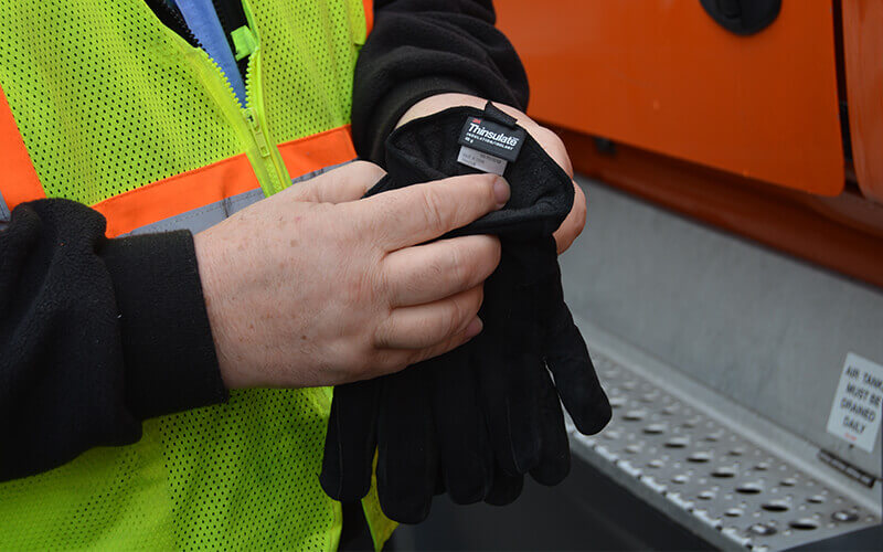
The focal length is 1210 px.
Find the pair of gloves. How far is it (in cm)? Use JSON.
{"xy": [486, 375], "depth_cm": 70.1}
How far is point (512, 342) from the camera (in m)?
0.705
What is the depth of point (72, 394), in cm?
57.7
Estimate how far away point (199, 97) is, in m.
0.667
